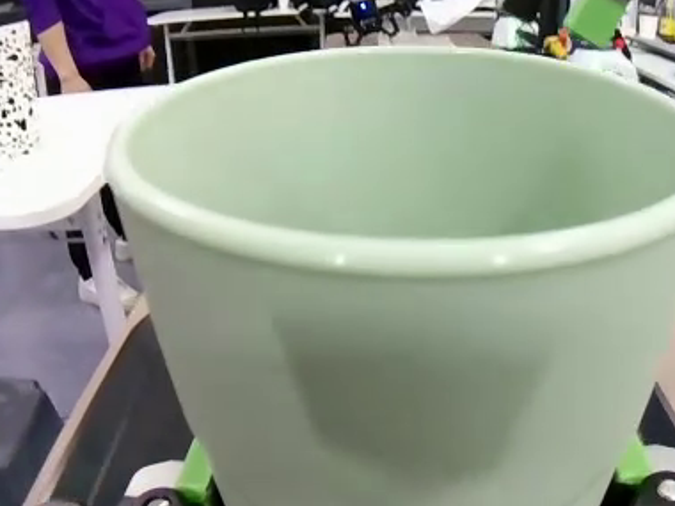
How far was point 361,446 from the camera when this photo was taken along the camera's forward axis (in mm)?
69

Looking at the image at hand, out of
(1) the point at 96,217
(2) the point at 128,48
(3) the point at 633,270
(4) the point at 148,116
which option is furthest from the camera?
(2) the point at 128,48

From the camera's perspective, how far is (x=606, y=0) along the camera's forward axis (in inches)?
9.78

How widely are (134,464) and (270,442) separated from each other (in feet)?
0.72

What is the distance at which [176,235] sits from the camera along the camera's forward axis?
63mm

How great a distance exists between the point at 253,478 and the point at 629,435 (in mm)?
54

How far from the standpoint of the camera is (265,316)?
62 mm

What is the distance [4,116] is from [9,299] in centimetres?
194.2

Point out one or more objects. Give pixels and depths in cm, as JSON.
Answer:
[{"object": "tumbler", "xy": [414, 320], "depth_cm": 5.7}]

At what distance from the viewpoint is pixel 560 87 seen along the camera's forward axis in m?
0.11

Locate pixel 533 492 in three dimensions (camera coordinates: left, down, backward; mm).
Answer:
(-24, 31, -75)

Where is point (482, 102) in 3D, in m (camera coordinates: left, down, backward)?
(-0.028, -0.030, -0.123)

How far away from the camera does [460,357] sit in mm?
60

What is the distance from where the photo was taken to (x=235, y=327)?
0.215 ft

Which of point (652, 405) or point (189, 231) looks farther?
point (652, 405)

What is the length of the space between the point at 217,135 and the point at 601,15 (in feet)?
0.70

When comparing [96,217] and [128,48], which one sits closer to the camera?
[96,217]

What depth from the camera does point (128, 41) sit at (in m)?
1.85
